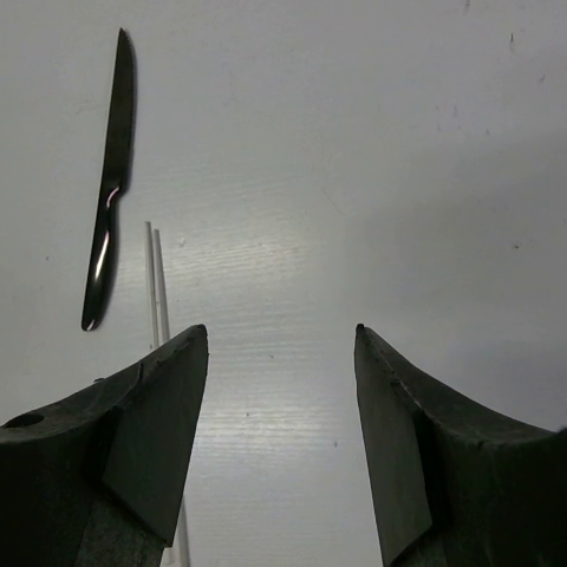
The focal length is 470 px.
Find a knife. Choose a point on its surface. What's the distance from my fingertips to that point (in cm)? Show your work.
Where the fingertips would meet: at (278, 338), depth ≈ 14.9 cm
Knife: at (116, 165), depth ≈ 32.4 cm
Ahead = object depth - fingertip depth = 32.4 - 14.9 = 17.5 cm
Right of the fingertips ≈ -12.0 cm
Down from the fingertips ≈ -9.9 cm
Straight-line distance = √(ahead² + right² + down²) = √(17.5² + (-12.0)² + (-9.9)²) = 23.4 cm
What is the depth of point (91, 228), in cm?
33.1
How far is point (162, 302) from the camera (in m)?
0.318
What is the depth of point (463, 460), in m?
0.051
